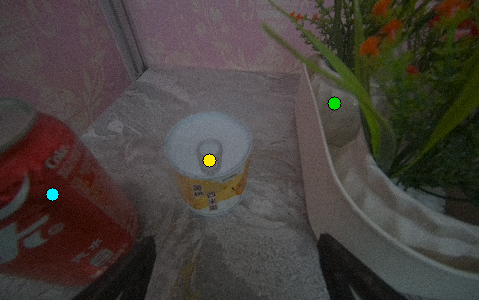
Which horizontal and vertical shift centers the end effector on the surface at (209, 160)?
0.022 metres left and 0.019 metres up
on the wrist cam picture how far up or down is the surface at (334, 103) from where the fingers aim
0.043 metres up
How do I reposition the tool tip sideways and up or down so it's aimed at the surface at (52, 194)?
0.084 metres left and 0.036 metres up
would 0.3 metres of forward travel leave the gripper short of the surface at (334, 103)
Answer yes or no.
No
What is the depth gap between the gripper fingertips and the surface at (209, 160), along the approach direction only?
Approx. 0.052 metres
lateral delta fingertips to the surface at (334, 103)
0.111 metres right
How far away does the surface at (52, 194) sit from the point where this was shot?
Approx. 0.076 metres
